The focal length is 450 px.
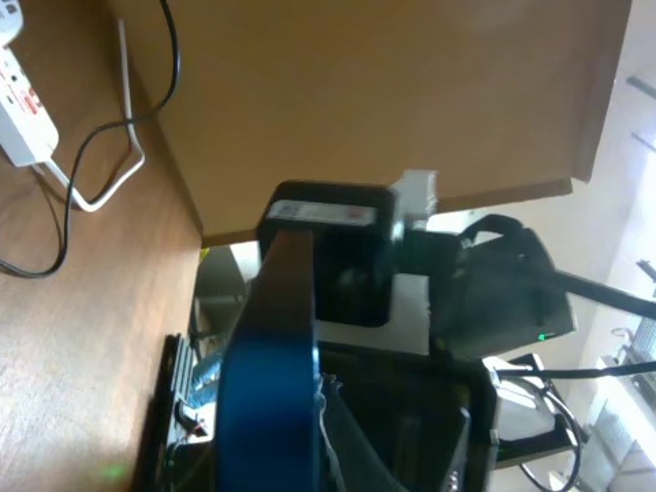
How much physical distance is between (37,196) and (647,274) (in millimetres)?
3673

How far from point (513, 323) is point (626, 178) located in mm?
3103

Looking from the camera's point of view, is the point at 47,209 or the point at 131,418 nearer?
the point at 47,209

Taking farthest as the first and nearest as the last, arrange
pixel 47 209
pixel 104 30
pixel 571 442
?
pixel 104 30 > pixel 571 442 > pixel 47 209

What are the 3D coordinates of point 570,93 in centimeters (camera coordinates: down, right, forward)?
(-27.3, 43.3, 82.7)

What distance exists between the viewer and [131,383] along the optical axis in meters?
0.525

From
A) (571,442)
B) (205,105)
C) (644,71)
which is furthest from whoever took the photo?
(644,71)

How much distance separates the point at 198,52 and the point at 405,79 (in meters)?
0.352

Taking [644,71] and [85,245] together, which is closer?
[85,245]

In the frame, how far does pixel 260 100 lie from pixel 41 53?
37.2cm

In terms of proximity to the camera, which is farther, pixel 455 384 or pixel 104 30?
pixel 104 30

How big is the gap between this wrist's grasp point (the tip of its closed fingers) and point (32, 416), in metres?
0.370

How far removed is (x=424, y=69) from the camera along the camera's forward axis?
770mm

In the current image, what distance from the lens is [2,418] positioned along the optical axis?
321mm

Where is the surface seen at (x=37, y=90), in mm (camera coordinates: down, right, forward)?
(-164, -307, 443)

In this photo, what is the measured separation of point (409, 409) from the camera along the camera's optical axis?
0.148 meters

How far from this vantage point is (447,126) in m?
0.844

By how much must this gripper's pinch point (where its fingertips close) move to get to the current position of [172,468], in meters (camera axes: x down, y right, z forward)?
(0.231, -0.176, 0.417)

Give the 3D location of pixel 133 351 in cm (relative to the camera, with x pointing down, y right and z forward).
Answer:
(13.5, -24.7, 54.3)

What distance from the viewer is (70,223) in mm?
460

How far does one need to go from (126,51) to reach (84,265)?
1.351 feet

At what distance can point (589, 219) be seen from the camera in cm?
294.6

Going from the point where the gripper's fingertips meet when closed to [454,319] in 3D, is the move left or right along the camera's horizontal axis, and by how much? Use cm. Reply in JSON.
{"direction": "right", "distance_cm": 6.9}

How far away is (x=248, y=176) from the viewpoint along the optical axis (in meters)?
0.875

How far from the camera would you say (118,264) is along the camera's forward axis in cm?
54.9

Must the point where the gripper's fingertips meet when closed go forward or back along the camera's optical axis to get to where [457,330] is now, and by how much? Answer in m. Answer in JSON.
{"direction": "forward", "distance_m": 0.124}

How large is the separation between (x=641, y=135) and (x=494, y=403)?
3061mm
